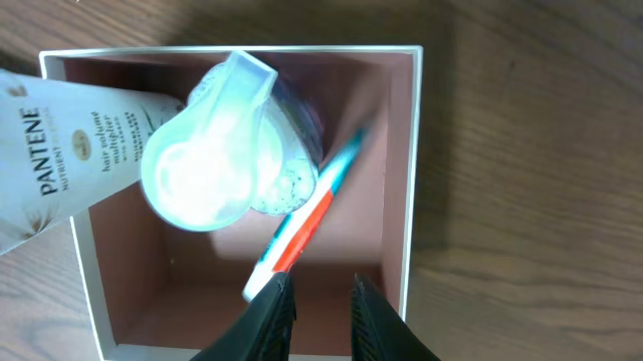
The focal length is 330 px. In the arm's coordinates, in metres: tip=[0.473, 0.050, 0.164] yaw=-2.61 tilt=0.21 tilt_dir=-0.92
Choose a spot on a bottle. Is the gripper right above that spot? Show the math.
Bottle: at (78, 126)
Where the gripper would land: (325, 182)
Error right in the picture ≈ -0.106 m
Error up in the picture ≈ 0.046 m
Picture right, in the arm's axes = (cos(yaw), sin(yaw)) = (cos(-2.61), sin(-2.61)) = (-0.862, -0.507)
Picture up, in the arm's axes = (-sin(yaw), cos(yaw)) = (0.507, -0.862)
Move = error right × picture right + error up × picture up = -0.106 × (-0.862, -0.507) + 0.046 × (0.507, -0.862) = (0.115, 0.014) m
New position = tip + move = (0.473, 0.050) + (0.115, 0.014) = (0.588, 0.064) m
Length of the move = √(0.115² + 0.014²) = 0.116 m
Lined up (within 0.02 m)? 0.116 ≥ 0.02, so no
